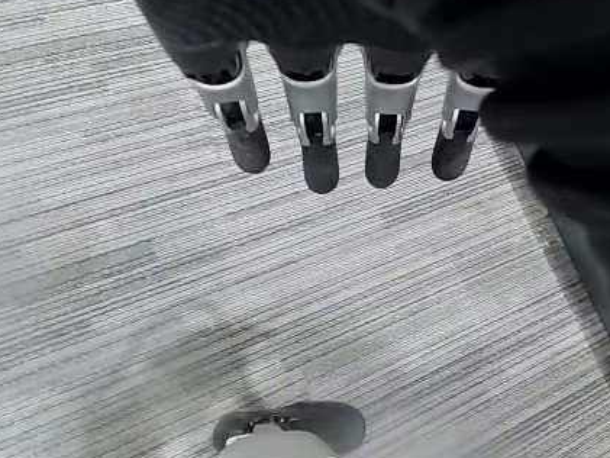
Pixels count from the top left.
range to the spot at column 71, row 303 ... 53.1 centimetres
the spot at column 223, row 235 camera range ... 57.0 centimetres
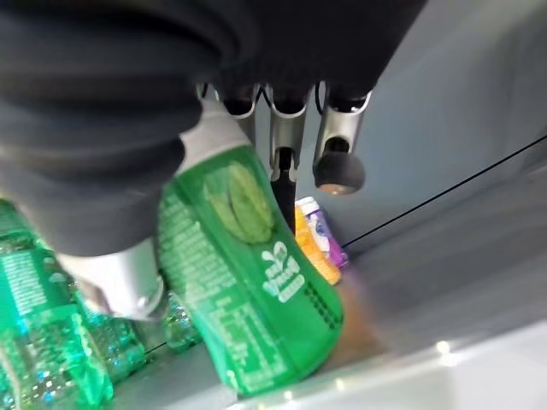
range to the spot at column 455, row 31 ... 22.5 centimetres
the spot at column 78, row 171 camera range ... 5.1 centimetres
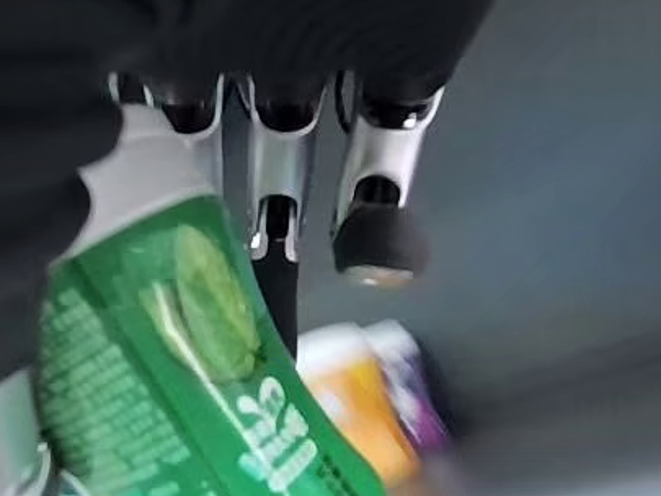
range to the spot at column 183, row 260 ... 7.7 centimetres
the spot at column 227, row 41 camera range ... 7.1 centimetres
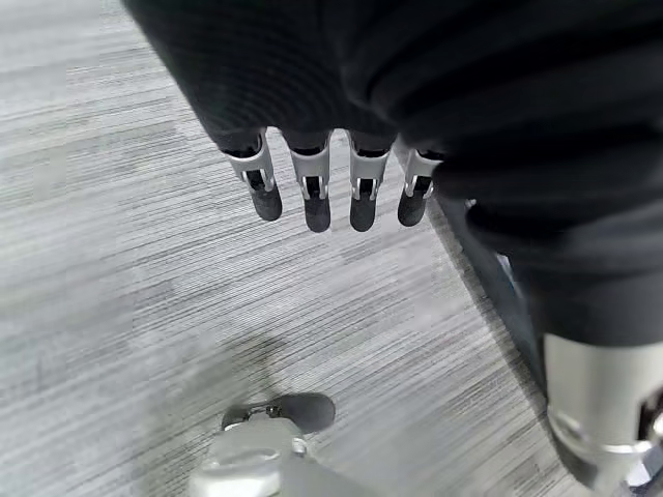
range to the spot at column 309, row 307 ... 56.6 centimetres
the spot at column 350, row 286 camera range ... 59.1 centimetres
